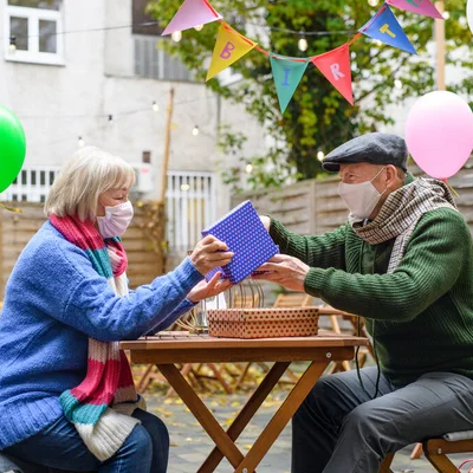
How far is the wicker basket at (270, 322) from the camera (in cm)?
301.2
